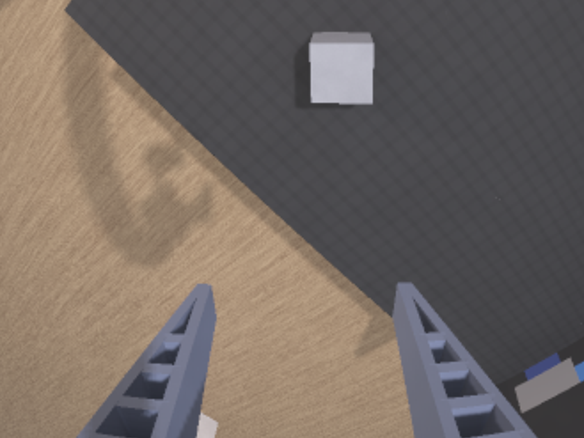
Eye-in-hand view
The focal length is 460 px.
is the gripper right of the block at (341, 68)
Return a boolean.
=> False
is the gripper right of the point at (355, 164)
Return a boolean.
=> False
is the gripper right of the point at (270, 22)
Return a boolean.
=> True
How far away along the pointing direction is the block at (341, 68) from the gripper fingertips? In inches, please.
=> 10.6
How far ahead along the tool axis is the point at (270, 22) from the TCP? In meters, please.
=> 0.326
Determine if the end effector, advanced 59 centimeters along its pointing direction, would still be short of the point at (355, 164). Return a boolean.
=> False
